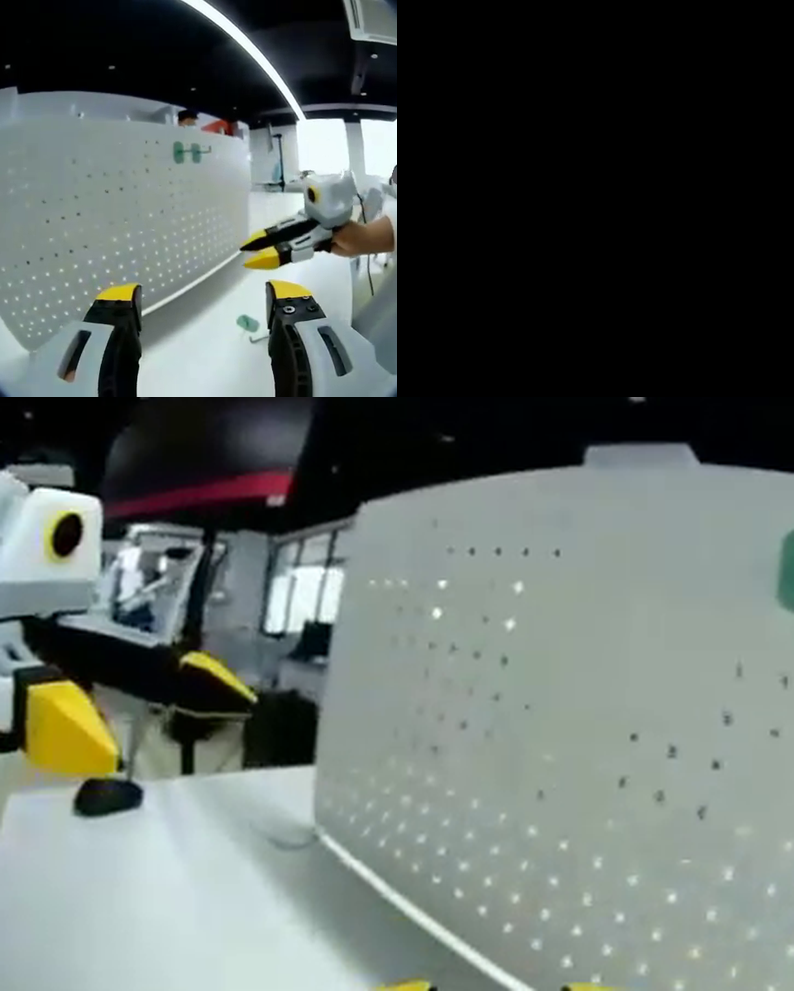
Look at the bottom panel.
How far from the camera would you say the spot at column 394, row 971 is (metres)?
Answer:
0.295
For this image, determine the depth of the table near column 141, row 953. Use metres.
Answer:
0.266
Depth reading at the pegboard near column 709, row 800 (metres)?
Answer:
0.190
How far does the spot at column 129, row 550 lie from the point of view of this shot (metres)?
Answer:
4.587
